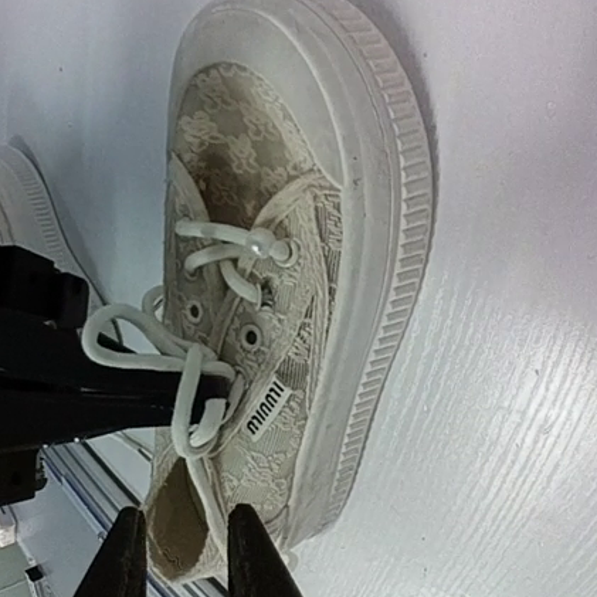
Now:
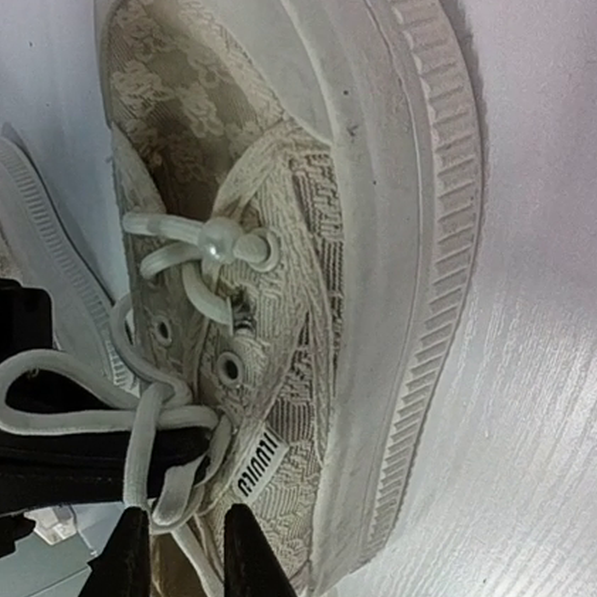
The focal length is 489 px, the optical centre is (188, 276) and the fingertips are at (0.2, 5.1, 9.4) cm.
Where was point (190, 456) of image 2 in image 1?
[222, 394]
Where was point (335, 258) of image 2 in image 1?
[335, 261]
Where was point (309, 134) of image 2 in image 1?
[329, 180]
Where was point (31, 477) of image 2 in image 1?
[101, 404]
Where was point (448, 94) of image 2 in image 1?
[415, 165]
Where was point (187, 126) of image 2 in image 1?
[229, 164]
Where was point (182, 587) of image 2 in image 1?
[173, 538]
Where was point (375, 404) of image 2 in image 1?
[349, 371]
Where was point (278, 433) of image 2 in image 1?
[284, 381]
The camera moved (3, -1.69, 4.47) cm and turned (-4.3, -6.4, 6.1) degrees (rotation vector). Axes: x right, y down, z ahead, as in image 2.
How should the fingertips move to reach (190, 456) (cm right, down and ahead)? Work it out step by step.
Same point in image 1: (222, 394)
Lens distortion: small
With the camera's turn undone = (222, 394) rotated by (4.3, 6.4, -6.1) degrees = (287, 350)
Shift in y = 350 - 456 = -106 px
Pixels from centre = 350 - 276 = 74 px
Depth = (focal length * move down - pixels from centre * move ahead) / shift = (489 * (-1.69) - 74 * 4.47) / (-106) = (-826.41 - 330.78) / (-106) = -1157.19 / (-106) = 10.9 cm
Right of the camera ≈ 0.1 cm
Down from the camera ≈ 4.2 cm
Offset = (right, down, depth) - fingertips = (0.1, 4.2, 10.9) - (0.2, 5.1, 9.4) = (-0.1, -0.9, 1.5) cm
Between the fingers? no
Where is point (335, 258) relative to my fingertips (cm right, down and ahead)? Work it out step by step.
Same point in image 1: (335, 261)
Lens distortion: small
With the camera's turn undone = (335, 261) rotated by (4.3, 6.4, -6.1) degrees = (393, 203)
Shift in x = 393 - 335 = 58 px
Pixels from centre = 393 - 188 = 205 px
Depth = (focal length * move right - pixels from centre * move ahead) / shift = (489 * 3 - 205 * 4.47) / 58 = (1467 - 916.35) / 58 = 550.65 / 58 = 9.5 cm
Right of the camera = (x - centre x) * depth / focal length = (335 - 188) * 9.5 / 489 = 2.9 cm
Down from the camera = (y - centre y) * depth / focal length = (258 - 276) * 9.5 / 489 = -0.3 cm
Offset = (right, down, depth) - fingertips = (2.9, -0.3, 9.5) - (0.2, 5.1, 9.4) = (2.7, -5.4, 0.1) cm
Between the fingers? no
